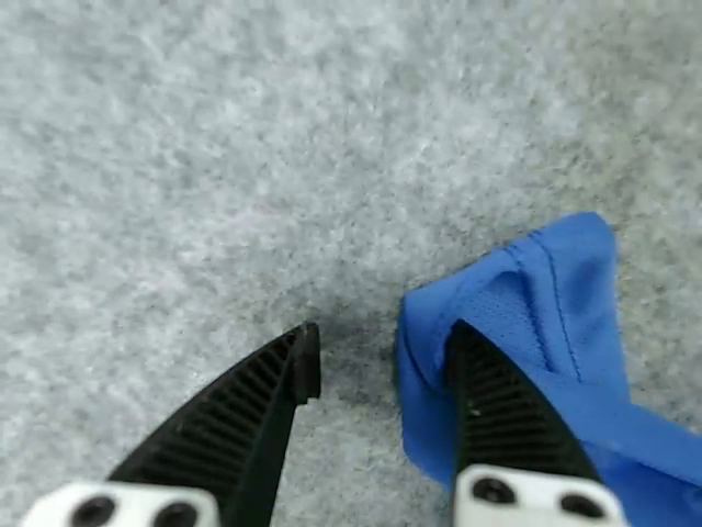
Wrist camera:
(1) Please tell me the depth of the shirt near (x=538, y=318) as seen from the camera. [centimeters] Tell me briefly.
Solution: Depth: 12.2 cm.
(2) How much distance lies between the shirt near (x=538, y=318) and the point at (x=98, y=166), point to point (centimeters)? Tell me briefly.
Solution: Close to 10.8 cm.
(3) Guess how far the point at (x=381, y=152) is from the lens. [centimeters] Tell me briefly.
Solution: About 11.2 cm from the camera.
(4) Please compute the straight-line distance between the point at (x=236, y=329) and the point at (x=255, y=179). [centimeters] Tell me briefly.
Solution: Around 3.9 cm.
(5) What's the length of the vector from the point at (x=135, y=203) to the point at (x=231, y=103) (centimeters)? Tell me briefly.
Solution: They're about 3.1 cm apart.
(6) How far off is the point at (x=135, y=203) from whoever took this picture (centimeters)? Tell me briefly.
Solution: That's 11.2 cm.
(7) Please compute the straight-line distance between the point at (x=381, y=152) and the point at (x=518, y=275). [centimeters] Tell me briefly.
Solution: Somewhere around 4.4 cm.
